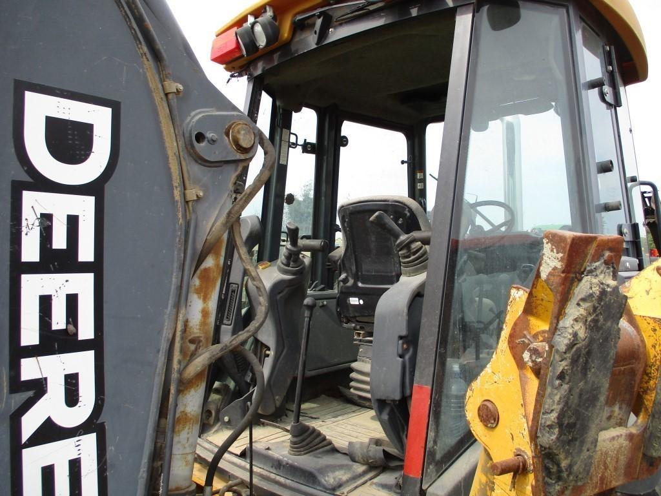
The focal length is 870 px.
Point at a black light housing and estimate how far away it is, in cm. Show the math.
Position in the image: (257, 33)
Endpoints: (241, 50), (274, 17)
Size in pixels = sqrt((274 - 241)^2 + (50 - 17)^2) = 47 px
Actual size ≈ 14.1 cm
Distance = focal length * actual size / size in pixels = 870 * 14.1 / 47 = 261.0 cm
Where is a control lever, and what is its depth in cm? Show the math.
Position in the image: (297, 428)
Endpoints: (303, 454), (305, 298)
Size in pixels = sqrt((305 - 303)^2 + (454 - 298)^2) = 156 px
Actual size ≈ 49.5 cm
Distance = focal length * actual size / size in pixels = 870 * 49.5 / 156 = 276.1 cm
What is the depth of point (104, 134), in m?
1.767
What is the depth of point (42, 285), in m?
1.680
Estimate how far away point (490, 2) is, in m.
2.239
